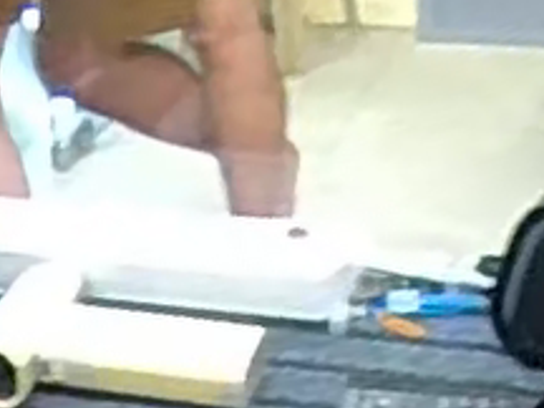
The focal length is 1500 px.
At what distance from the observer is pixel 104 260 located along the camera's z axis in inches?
31.58

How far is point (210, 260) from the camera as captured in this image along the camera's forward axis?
0.810m

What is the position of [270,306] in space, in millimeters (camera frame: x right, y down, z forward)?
(-1, 54, 787)

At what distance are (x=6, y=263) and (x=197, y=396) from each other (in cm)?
16.6

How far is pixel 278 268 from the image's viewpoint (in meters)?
0.807

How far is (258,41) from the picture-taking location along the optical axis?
7.452ft

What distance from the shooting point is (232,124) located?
234.2 centimetres

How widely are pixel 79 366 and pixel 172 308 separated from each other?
0.263ft

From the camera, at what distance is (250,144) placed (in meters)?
2.375

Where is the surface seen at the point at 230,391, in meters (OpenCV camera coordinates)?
(-0.019, 0.088, 0.703)

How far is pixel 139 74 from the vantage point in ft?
7.288

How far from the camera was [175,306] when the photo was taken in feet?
2.585

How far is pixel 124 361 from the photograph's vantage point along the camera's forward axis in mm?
719

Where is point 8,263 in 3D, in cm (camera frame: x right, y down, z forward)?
(-14.5, 3.2, 81.7)
